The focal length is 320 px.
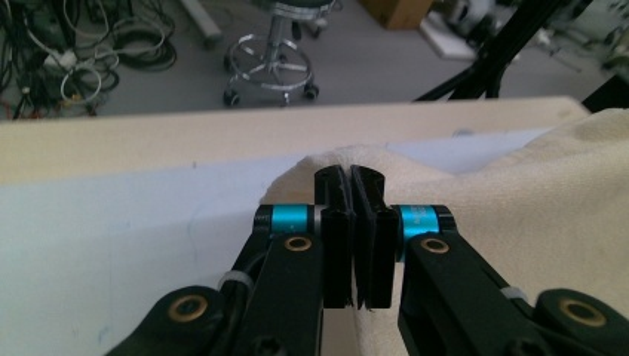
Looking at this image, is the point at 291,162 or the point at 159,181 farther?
the point at 291,162

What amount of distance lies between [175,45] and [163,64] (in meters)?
0.144

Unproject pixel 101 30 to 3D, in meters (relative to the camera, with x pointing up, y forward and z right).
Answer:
(0.583, 1.259, -0.840)

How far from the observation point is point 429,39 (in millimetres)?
2025

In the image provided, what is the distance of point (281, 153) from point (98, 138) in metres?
0.161

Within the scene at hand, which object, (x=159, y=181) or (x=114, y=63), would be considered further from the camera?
(x=114, y=63)

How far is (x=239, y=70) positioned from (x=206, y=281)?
1121 mm

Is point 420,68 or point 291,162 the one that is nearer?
point 291,162

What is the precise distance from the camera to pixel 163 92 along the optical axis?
3.872 ft

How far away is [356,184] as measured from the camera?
0.309ft

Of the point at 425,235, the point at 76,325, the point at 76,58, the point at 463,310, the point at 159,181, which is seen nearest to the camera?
the point at 463,310

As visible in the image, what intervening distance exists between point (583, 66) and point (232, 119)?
3336mm

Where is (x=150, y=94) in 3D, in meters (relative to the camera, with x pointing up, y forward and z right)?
(0.303, 1.157, -0.593)

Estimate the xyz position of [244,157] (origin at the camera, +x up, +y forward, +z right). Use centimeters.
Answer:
(1.9, 30.6, -6.7)

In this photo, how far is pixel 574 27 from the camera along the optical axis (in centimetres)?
314.1

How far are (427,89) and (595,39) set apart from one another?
266.6 cm

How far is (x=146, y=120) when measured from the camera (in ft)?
1.007

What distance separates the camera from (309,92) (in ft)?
4.447

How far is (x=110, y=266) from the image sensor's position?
0.210 m

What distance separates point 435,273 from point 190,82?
4.414 feet

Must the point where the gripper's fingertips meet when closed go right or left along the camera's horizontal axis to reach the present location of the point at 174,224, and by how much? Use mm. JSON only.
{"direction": "left", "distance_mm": 114}

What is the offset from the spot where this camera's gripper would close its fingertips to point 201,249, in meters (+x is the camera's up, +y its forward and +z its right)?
(-0.044, 0.119, -0.092)

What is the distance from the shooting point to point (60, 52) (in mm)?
1114

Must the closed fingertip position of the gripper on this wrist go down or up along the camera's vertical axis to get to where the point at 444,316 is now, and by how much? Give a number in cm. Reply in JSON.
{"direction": "down", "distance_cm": 1.7}

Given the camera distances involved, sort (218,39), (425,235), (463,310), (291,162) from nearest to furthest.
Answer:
(463,310), (425,235), (291,162), (218,39)

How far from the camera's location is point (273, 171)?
0.292 metres

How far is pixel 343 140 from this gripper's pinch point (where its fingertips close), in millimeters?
249
